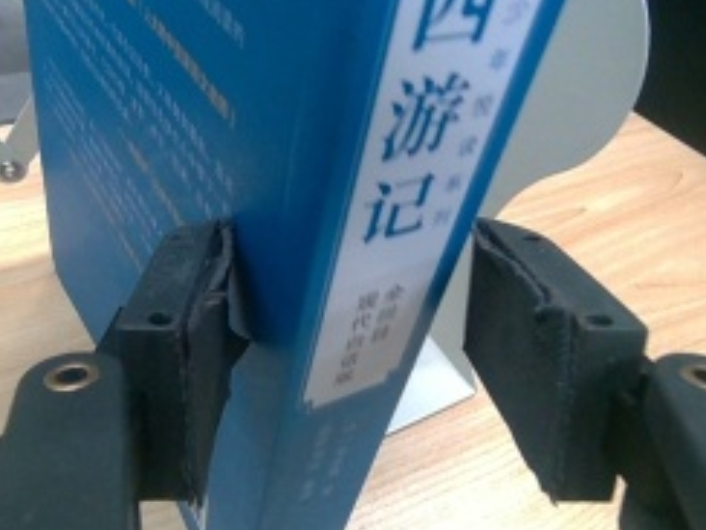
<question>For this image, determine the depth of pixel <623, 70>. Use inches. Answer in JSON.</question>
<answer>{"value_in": 7.2}</answer>
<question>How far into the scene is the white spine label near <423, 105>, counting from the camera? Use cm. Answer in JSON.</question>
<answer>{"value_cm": 6.1}</answer>
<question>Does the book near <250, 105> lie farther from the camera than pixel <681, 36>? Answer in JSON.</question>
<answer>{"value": false}</answer>
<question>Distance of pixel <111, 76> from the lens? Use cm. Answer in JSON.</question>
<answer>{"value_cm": 13.0}</answer>
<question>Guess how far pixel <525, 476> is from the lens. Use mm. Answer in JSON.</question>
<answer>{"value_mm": 248}</answer>
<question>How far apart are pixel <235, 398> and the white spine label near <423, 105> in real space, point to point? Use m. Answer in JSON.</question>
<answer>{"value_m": 0.062}</answer>
